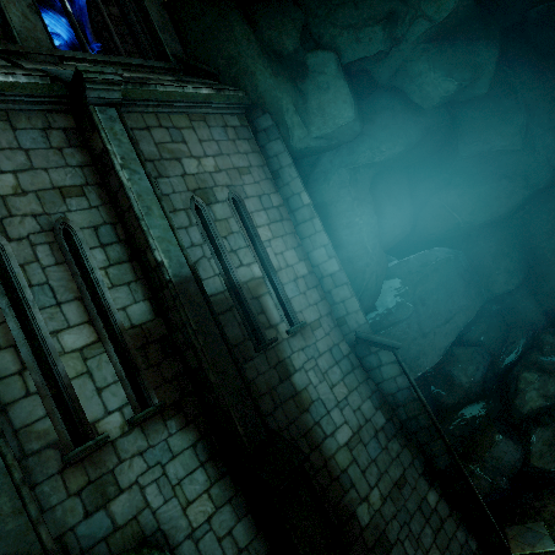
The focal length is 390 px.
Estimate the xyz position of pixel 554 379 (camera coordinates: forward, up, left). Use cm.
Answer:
(1319, -338, -911)

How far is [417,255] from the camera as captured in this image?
1415cm

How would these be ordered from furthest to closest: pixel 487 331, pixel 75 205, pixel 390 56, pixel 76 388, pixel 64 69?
pixel 487 331 → pixel 390 56 → pixel 64 69 → pixel 75 205 → pixel 76 388

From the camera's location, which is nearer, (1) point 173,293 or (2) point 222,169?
(1) point 173,293

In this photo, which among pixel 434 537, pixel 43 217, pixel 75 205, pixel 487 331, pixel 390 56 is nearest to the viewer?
pixel 43 217

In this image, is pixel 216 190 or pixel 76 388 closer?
pixel 76 388

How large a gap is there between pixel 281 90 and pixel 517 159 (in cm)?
797

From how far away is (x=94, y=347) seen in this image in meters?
5.35

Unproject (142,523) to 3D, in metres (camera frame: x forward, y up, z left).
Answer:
(4.95, -3.24, 1.78)

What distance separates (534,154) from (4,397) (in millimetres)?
14089

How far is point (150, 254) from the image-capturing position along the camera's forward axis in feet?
19.2

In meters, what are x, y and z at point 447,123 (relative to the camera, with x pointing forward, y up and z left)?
(11.47, 4.33, -4.78)

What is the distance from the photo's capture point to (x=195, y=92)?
26.5 feet

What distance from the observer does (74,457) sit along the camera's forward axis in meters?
4.71

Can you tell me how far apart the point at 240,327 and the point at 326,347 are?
2211mm

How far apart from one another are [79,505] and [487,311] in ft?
48.3

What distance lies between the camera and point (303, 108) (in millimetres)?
8978

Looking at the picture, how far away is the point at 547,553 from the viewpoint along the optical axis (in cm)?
1067

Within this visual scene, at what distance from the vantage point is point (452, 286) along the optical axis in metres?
13.7

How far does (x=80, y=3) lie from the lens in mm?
11208

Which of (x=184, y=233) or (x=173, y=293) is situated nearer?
(x=173, y=293)

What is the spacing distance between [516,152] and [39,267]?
41.9ft

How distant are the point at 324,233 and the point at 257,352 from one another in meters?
3.32
